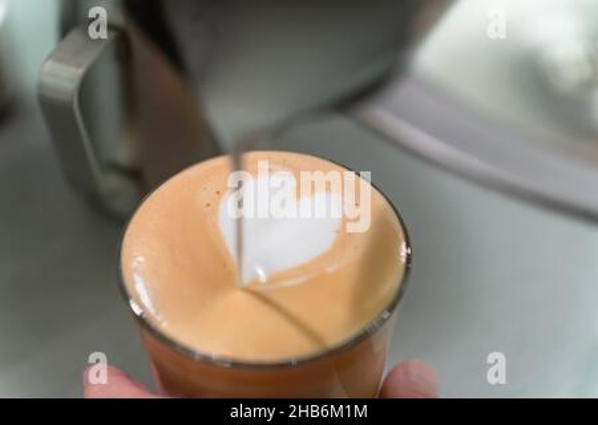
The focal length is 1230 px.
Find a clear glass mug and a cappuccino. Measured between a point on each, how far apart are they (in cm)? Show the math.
Clear glass mug: at (277, 376), depth ≈ 34.2 cm
Cappuccino: at (278, 284), depth ≈ 36.3 cm
Offset in the image plane ≈ 2.4 cm
Depth offset = 36.3 − 34.2 = 2.1 cm
Total distance = √(offset in the image plane² + depth offset²) = √(2.4² + 2.1²) = 3.2 cm
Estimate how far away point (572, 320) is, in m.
0.453
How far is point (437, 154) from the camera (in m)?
0.455
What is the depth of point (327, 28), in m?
0.290
